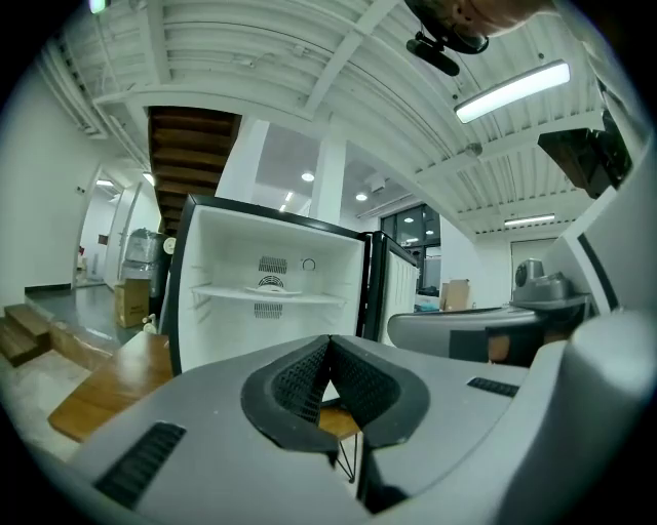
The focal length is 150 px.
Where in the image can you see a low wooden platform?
(99, 395)

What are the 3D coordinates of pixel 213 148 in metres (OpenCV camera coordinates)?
(-1.949, -1.915, 1.845)

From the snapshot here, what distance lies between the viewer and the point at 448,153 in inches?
80.51

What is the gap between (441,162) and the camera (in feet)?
7.489

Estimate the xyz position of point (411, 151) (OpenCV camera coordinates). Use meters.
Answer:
(1.452, -2.036, 2.262)

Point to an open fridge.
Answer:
(209,255)

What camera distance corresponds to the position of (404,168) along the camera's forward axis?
2.528 meters

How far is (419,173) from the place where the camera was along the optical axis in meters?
2.698

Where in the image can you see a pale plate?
[270,291]

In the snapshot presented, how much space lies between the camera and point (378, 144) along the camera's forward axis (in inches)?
86.36

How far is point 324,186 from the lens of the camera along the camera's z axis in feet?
5.256

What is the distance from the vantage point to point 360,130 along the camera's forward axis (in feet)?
6.611

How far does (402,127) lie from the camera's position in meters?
1.825
